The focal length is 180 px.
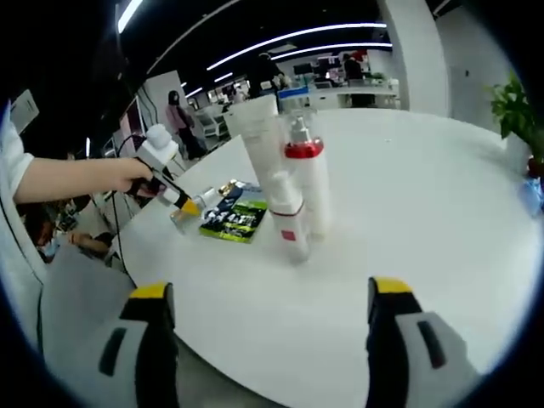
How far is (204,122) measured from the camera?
10.345 feet

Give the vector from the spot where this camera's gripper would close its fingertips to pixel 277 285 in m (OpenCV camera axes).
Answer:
(-0.003, 0.042, 0.069)

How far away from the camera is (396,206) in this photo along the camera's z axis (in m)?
0.233

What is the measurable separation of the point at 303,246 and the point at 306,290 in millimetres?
52

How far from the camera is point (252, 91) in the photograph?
82.79 inches

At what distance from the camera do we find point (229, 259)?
248 mm

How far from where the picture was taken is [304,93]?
2373 mm

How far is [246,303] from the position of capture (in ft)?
0.605

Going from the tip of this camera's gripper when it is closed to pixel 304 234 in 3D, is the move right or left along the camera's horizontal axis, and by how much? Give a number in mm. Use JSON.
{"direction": "right", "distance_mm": 26}

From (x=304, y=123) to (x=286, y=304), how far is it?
0.631ft

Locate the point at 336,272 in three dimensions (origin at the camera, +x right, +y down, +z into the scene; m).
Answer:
(0.077, 0.081, 0.187)

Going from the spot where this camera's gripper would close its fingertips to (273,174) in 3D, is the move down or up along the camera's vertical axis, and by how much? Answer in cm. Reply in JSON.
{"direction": "up", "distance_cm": 8.2}

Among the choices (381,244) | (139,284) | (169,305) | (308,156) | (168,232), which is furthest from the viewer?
(168,232)

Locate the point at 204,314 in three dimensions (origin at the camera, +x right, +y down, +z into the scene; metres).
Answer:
(-0.082, 0.140, 0.180)

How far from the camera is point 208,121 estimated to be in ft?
10.146

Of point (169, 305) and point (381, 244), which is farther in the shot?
point (381, 244)

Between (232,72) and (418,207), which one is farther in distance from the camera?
(232,72)

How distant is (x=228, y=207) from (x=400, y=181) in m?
0.344

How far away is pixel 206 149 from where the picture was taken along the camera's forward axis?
11.041 feet

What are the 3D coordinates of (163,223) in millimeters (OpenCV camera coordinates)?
(-265, 49, 385)

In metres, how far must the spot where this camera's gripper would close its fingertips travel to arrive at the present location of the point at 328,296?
0.079

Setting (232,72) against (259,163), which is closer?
(259,163)

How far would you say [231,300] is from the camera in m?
0.192

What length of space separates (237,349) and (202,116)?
3.722m

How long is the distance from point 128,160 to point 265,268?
0.931 feet

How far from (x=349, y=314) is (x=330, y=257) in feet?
0.262

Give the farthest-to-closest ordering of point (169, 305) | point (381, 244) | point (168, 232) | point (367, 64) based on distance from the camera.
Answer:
point (367, 64)
point (168, 232)
point (381, 244)
point (169, 305)
